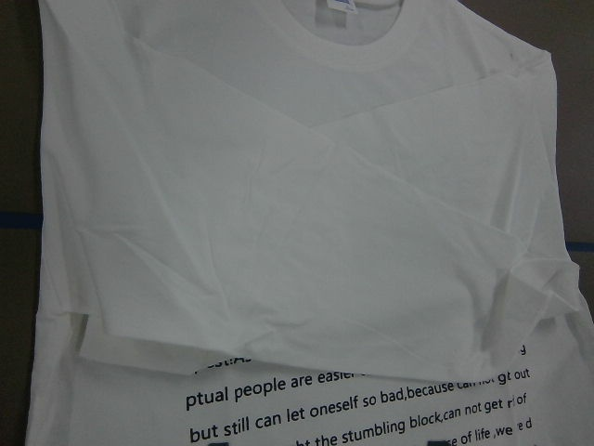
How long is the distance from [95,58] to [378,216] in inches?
9.73

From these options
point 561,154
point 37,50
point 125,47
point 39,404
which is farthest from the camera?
point 561,154

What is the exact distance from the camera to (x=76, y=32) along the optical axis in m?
0.303

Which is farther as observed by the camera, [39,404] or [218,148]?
[218,148]

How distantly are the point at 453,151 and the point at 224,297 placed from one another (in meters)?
0.261

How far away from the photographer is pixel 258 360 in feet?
1.012

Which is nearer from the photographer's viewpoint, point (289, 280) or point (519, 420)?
point (289, 280)

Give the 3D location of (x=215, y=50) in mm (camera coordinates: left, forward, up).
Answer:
(65, 342, 138)

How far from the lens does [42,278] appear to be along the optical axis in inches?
10.49

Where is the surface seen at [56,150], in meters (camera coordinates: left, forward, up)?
(0.159, 0.284, 0.050)

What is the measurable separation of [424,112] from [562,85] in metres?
0.220

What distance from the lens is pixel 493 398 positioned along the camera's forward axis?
0.380 m

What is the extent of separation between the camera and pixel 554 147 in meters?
0.476

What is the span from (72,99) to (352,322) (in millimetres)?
259

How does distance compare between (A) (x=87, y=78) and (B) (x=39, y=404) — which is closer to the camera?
(B) (x=39, y=404)

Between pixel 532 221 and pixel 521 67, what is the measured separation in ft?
0.590

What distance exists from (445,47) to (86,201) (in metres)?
0.368

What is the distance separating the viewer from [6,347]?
254 mm

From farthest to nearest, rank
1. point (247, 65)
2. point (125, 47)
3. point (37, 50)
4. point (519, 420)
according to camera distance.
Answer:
point (519, 420) → point (247, 65) → point (125, 47) → point (37, 50)

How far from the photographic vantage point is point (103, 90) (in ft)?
0.993

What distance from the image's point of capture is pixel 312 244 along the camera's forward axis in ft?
1.113

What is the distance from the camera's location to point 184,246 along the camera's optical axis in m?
0.301

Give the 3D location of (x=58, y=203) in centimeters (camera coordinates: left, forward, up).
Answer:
(15.4, 27.8, 1.5)
